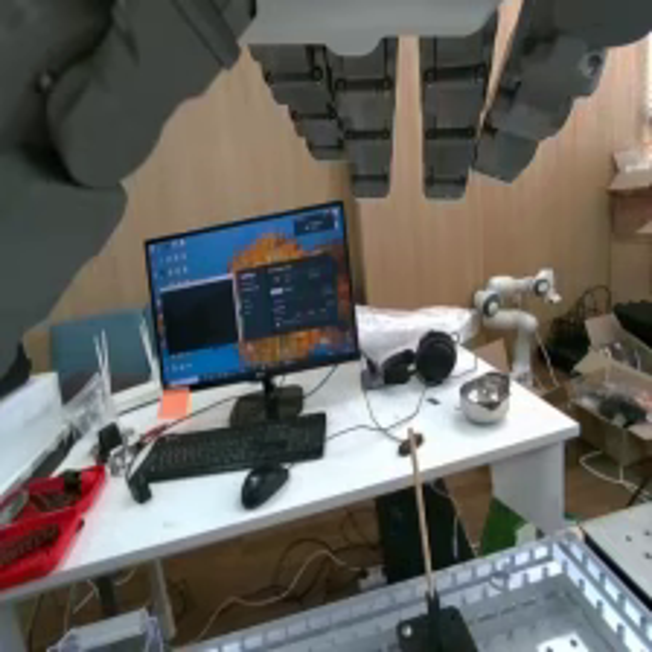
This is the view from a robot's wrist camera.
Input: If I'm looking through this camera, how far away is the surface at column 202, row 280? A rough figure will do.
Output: Estimated at 107 cm.
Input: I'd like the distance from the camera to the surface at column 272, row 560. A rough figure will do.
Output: Approximately 174 cm.
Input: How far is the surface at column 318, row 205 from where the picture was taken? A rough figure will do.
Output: The depth is 106 cm.
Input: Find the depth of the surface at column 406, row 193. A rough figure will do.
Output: 258 cm from the camera.
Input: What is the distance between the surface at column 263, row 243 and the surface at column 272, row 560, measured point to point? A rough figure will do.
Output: 117 cm or so.
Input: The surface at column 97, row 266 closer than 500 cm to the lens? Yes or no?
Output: Yes
